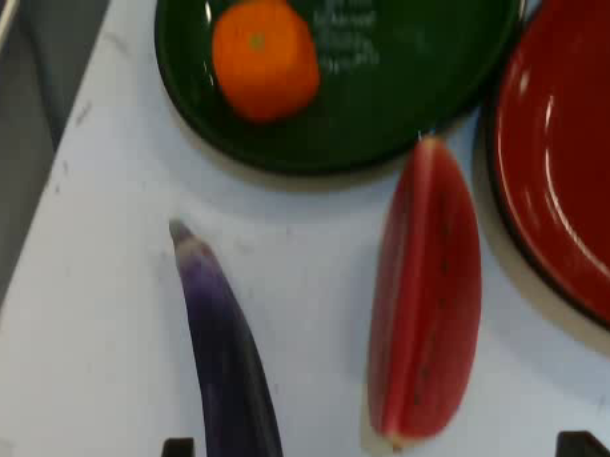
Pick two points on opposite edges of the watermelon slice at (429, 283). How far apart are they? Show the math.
Actual size ≈ 14.8 cm
Endpoints: (410, 441), (447, 147)
Size in the image = √((447 - 410)² + (441 - 147)²) = 296 px
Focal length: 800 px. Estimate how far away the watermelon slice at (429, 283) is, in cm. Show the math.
Depth = focal length × actual size / size in the image = 800 × 14.8 / 296 = 40.0 cm
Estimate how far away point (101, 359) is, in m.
0.518
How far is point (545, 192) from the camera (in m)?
0.432
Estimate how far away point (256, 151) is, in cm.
49.8
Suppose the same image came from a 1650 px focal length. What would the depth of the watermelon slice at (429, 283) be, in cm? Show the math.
Depth = focal length × actual size / size in the image = 1650 × 14.8 / 296 = 82.5 cm
